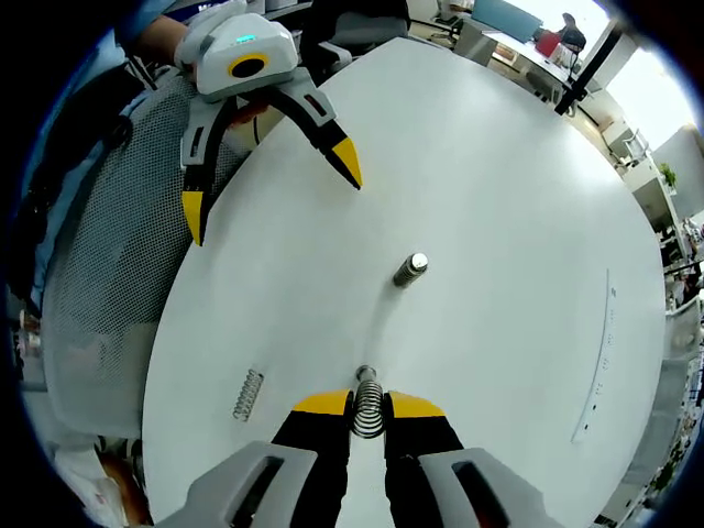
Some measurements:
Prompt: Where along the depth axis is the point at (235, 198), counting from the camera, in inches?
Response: approx. 8.8 inches

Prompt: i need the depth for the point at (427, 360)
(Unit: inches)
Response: approx. 7.8 inches

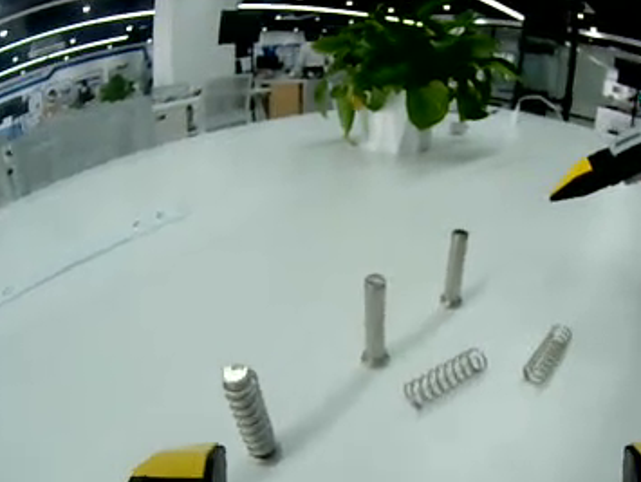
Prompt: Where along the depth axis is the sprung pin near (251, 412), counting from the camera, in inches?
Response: approx. 6.0 inches

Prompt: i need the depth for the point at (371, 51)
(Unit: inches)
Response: approx. 23.8 inches

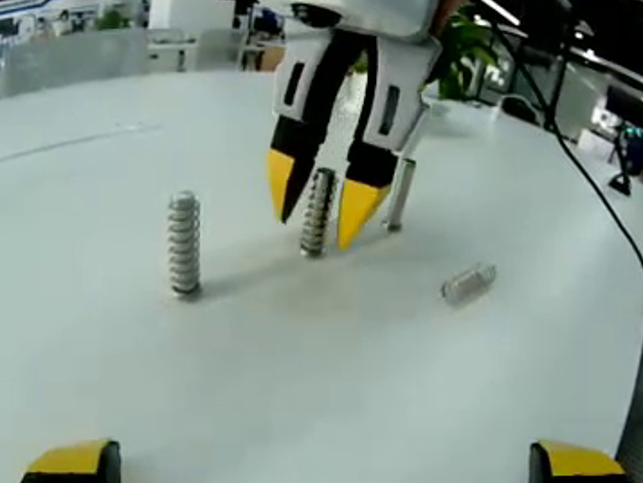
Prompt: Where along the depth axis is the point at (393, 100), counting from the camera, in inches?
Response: approx. 7.2 inches

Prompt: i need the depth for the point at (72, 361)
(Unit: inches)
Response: approx. 5.8 inches

